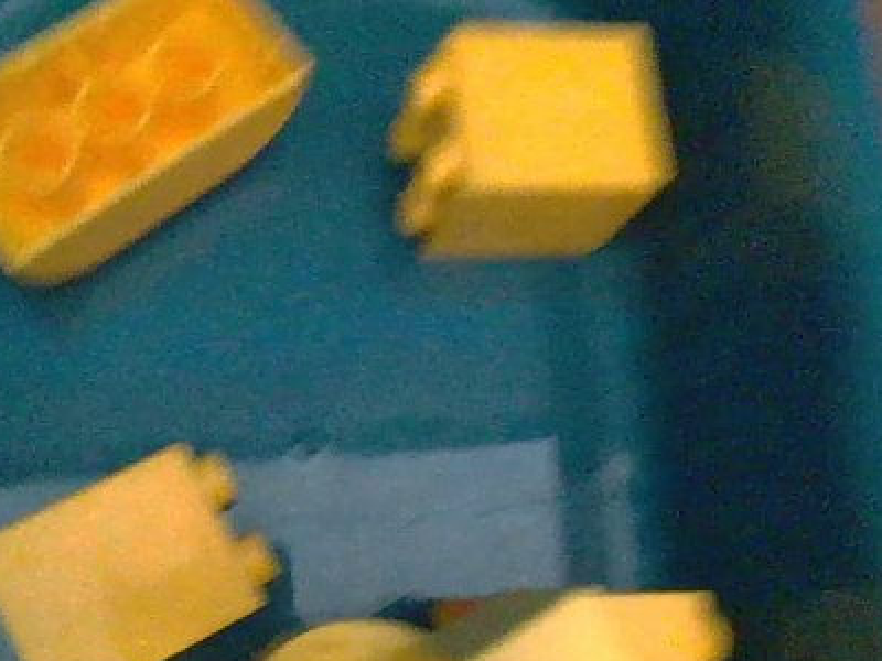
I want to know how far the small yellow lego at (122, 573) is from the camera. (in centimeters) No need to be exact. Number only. 14
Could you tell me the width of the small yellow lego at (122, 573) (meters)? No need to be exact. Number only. 0.04
